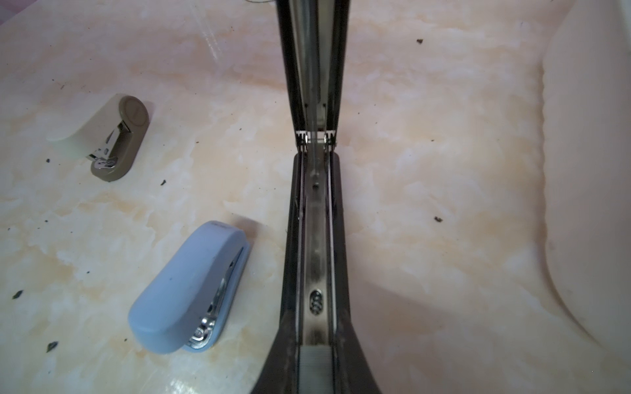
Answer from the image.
Q1. Checking: how far is the beige stapler near (112, 136) from my camera right now (cm)?
A1. 17.0

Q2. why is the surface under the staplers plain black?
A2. it isn't black, it's a pale surface with a marbled pattern.

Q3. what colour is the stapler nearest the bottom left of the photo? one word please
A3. blue

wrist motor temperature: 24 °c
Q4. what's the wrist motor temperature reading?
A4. 24 °c

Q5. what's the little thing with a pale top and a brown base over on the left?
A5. a small stapler

Q6. Please work out how wide the blue stapler near (189, 290) is. Answer in cm.
A6. 4.2

